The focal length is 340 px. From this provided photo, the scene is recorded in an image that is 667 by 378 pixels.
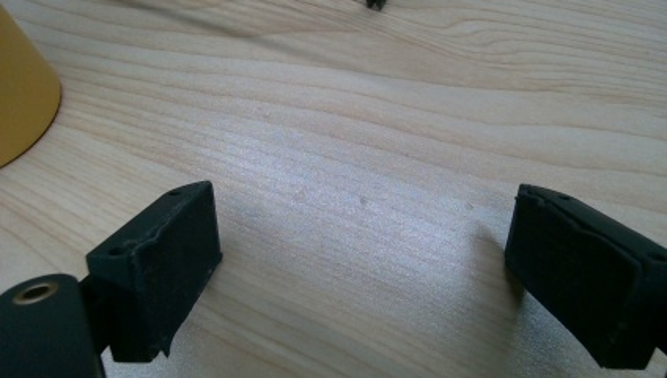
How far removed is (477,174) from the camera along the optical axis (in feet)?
0.37

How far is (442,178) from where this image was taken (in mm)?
112

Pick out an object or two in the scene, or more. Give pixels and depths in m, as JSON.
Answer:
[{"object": "yellow cup", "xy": [19, 95], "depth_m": 0.108}]

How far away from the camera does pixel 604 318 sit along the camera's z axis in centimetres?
6.3

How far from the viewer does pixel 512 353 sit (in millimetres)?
89

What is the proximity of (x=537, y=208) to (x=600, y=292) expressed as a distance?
0.069ft

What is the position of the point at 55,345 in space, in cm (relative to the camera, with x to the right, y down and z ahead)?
(-3.8, 2.1, 4.6)

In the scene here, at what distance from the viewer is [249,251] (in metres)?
0.10

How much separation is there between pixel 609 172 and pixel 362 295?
0.305ft

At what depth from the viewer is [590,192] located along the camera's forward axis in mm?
110

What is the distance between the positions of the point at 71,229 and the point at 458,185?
0.12 meters

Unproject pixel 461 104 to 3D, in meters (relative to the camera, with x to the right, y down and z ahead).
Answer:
(0.047, -0.031, 0.126)

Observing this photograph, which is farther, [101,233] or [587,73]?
[587,73]

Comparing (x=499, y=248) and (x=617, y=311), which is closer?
(x=617, y=311)

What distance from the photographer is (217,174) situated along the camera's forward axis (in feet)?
0.37

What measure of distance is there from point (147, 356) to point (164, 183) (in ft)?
0.21

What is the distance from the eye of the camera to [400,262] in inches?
3.93

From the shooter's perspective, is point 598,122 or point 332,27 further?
point 332,27
